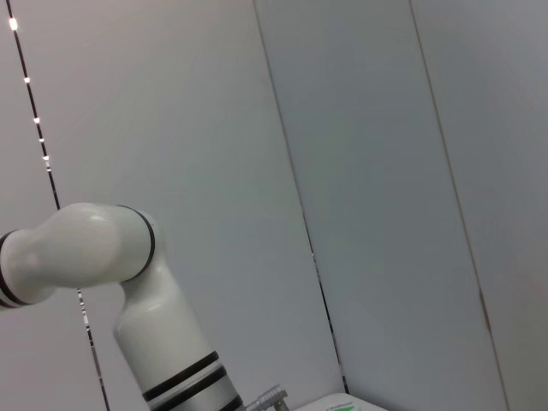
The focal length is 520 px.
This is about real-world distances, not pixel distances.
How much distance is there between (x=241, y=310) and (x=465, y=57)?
21.41 inches

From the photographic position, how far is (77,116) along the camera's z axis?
810 mm

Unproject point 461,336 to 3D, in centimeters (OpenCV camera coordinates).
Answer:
(22.3, 15.9, 64.3)

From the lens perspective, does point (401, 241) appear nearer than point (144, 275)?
No

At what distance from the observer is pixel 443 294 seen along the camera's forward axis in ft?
2.140

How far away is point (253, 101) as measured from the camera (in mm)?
925

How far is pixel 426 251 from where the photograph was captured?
2.177 feet

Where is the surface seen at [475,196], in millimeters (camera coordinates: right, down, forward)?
(214, -11, 572)

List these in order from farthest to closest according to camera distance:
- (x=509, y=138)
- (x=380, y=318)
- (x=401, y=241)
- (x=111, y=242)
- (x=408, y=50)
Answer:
(x=380, y=318)
(x=401, y=241)
(x=408, y=50)
(x=509, y=138)
(x=111, y=242)

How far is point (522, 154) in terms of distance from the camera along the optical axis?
50.6cm

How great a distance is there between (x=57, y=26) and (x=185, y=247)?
1.302 ft

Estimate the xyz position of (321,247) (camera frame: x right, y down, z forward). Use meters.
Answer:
(0.073, 0.071, 0.911)

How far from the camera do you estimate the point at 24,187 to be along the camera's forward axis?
2.537 ft

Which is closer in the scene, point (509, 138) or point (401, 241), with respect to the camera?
point (509, 138)

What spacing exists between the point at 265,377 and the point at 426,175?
0.470 metres

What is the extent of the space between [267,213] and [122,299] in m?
0.281

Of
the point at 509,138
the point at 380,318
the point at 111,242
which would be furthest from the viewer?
the point at 380,318

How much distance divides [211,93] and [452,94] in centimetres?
45.4

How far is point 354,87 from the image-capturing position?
2.390ft

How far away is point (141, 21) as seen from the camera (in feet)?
2.823

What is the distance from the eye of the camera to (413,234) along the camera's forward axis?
679 millimetres

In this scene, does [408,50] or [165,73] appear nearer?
[408,50]

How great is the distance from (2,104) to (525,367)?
2.541 feet
